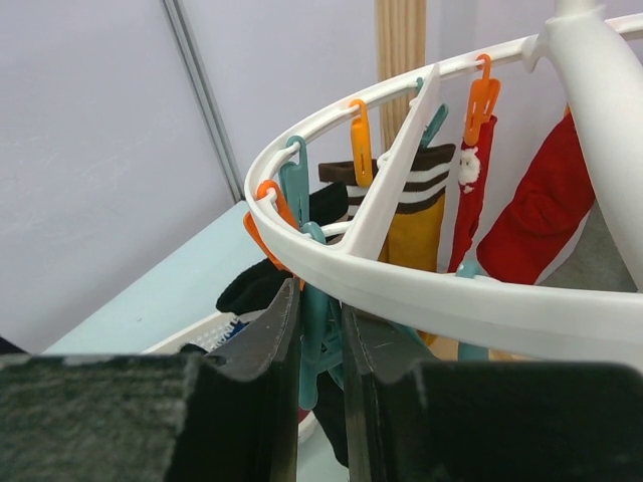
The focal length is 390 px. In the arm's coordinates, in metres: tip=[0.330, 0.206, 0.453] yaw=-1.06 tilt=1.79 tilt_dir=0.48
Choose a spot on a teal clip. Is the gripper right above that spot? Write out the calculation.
Teal clip: at (317, 301)
Where the gripper would land: (322, 288)
Offset right in the image ≈ 0.000 m
Offset up in the image ≈ -0.015 m
Image right, in the arm's axes = (cos(yaw), sin(yaw)) = (cos(-1.06), sin(-1.06)) = (0.489, -0.872)
Image up, in the arm's axes = (-sin(yaw), cos(yaw)) = (0.872, 0.489)
Move = offset right × image right + offset up × image up = 0.000 × (0.489, -0.872) + (-0.015) × (0.872, 0.489) = (-0.013, -0.007) m
Goal = tip + move = (0.330, 0.206) + (-0.013, -0.007) = (0.317, 0.199) m
Length of the move = √((-0.013)² + (-0.007)²) = 0.015 m
Lined up (within 0.02 m)? 0.015 < 0.02, so yes
